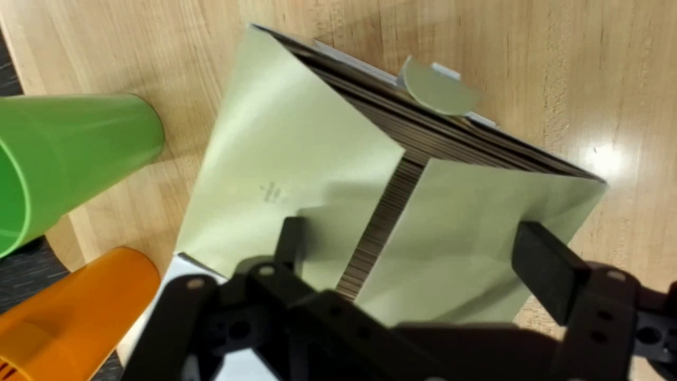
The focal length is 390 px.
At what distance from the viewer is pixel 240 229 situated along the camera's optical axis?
168 millimetres

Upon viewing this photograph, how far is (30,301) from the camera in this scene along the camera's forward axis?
29.0 centimetres

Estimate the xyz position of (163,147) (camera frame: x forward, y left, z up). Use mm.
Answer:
(338, 153, 37)

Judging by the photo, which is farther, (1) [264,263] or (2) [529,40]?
(2) [529,40]

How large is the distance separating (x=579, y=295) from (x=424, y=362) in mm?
52

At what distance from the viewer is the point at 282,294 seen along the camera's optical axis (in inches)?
4.05

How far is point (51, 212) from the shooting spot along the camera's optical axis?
21.0 cm

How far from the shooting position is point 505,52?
0.284 m

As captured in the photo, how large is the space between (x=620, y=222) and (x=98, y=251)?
0.473 meters

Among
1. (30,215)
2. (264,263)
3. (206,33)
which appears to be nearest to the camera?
(264,263)

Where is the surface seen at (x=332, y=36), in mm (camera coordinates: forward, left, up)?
(293, 5, 116)

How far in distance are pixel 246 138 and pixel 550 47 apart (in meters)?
0.241

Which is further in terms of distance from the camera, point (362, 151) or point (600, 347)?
point (362, 151)

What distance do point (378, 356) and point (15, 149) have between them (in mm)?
208

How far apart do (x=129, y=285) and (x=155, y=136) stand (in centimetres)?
13.5

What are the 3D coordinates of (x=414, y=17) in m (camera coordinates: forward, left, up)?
(0.283, -0.055, 0.126)

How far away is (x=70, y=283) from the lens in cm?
31.4

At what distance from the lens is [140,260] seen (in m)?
0.371

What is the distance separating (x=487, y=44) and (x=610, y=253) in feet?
0.666

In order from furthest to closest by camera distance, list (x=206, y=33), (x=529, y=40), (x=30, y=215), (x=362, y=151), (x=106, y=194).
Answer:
(x=106, y=194)
(x=206, y=33)
(x=529, y=40)
(x=30, y=215)
(x=362, y=151)

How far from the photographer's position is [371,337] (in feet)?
0.269

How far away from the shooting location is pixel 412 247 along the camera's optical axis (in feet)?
0.498
